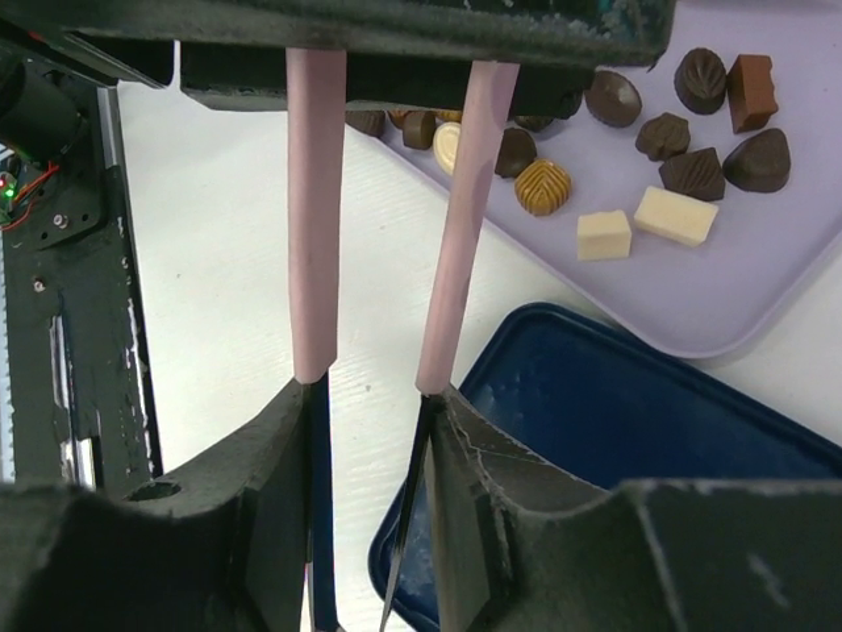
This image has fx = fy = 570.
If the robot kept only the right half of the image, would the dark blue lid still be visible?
yes

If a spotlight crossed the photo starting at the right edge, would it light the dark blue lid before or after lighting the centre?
before

